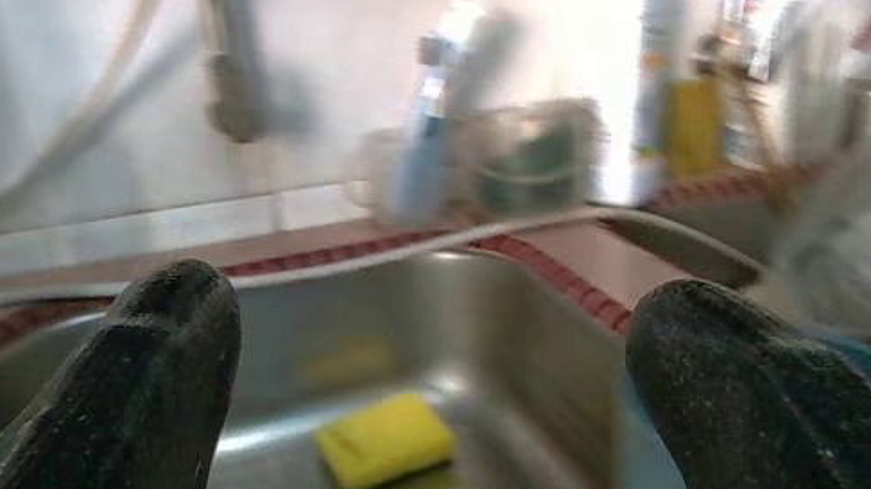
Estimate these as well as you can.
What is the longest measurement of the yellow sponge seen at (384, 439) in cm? Roughly 9.9 centimetres.
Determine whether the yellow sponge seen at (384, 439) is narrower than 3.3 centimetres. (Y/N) N.
